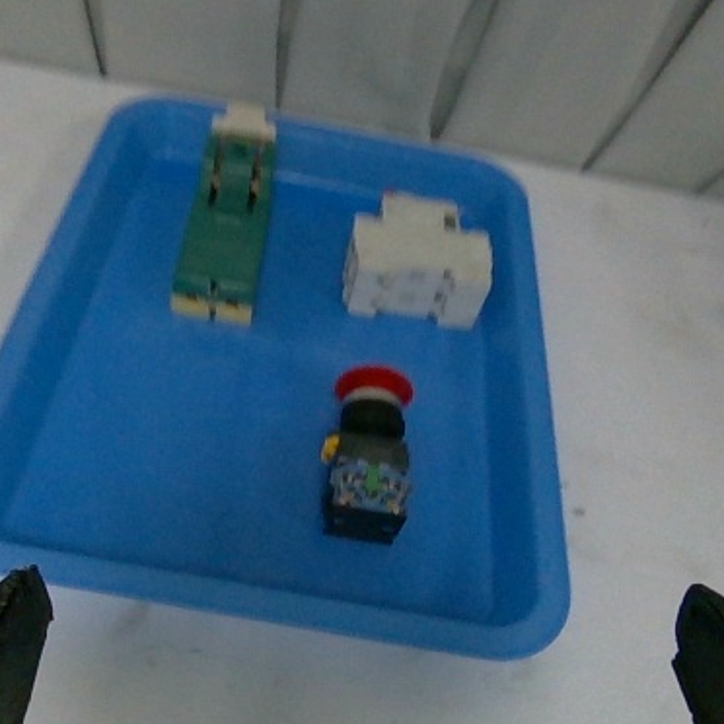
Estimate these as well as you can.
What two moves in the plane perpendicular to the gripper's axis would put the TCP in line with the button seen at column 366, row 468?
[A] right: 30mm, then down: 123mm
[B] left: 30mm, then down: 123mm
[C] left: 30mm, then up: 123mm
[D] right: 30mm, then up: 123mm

[A] right: 30mm, then down: 123mm

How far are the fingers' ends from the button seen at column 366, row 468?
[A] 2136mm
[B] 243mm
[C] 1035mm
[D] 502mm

[B] 243mm

